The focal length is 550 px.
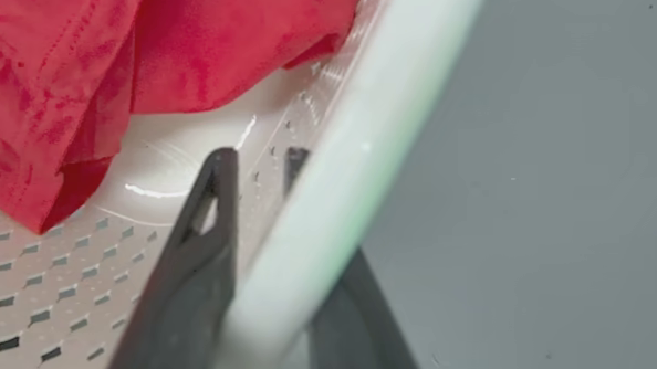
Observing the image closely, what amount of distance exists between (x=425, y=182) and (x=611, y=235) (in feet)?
0.452

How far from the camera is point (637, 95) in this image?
41.7cm

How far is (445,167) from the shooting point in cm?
41.6

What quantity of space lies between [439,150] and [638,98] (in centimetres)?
14.6

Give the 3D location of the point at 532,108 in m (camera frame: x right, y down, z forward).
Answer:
(0.147, -0.056, 0.416)

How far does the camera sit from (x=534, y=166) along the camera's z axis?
42.0 centimetres

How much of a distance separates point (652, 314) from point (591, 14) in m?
0.221

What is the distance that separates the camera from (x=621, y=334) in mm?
432

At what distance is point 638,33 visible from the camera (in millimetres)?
414

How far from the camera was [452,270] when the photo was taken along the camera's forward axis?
0.423 metres

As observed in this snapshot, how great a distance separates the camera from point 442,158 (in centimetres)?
41.5

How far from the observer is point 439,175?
0.416 meters

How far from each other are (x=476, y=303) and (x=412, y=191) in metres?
0.094

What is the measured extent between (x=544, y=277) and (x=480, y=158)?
3.87 inches

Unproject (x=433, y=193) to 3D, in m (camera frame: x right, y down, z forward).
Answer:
(0.075, 0.006, 0.417)

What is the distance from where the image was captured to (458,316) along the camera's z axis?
1.397ft

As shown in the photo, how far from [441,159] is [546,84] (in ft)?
0.306

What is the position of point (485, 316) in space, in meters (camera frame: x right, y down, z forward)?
(0.112, 0.096, 0.427)
